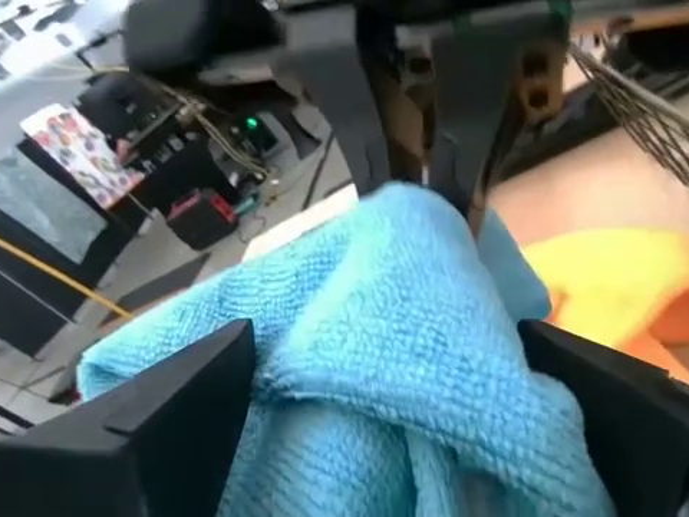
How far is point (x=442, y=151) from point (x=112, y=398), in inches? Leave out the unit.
4.0
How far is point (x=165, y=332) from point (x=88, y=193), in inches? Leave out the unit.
194.7
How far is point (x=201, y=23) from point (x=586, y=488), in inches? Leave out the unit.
6.0
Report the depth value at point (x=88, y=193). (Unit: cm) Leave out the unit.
439.7
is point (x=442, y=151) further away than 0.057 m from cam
Yes
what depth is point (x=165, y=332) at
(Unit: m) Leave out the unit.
0.108
